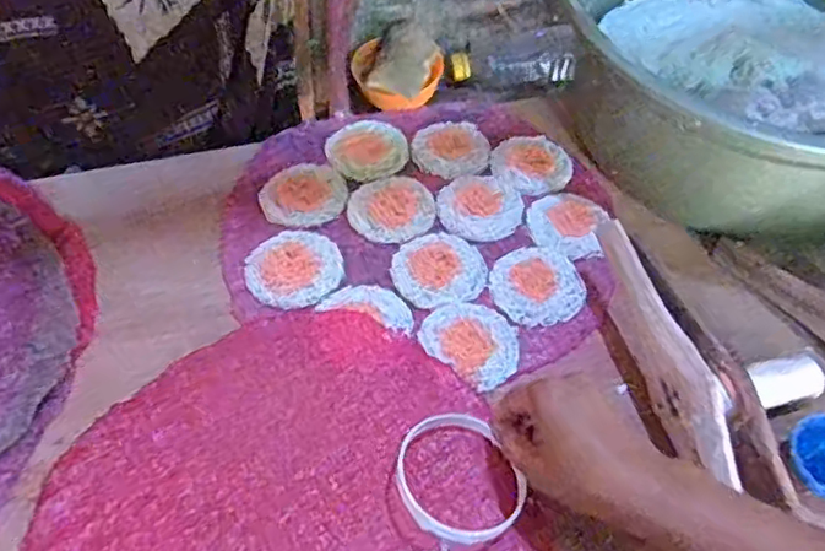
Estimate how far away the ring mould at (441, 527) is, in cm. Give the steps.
Opposite edges: (394, 479), (526, 479)
Actual span: about 9.0 cm
Apparent span = 526 - 394 = 132 px
Focal length: about 730 px
Distance = focal length * actual span / apparent span = 730 * 9.0 / 132 = 49.8 cm
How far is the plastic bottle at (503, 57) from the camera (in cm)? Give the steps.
Opposite edges: (446, 76), (575, 52)
Actual span: about 17.3 cm
Apparent span = sqrt((575 - 446)^2 + (76 - 52)^2) = 131 px
Distance = focal length * actual span / apparent span = 730 * 17.3 / 131 = 96.4 cm
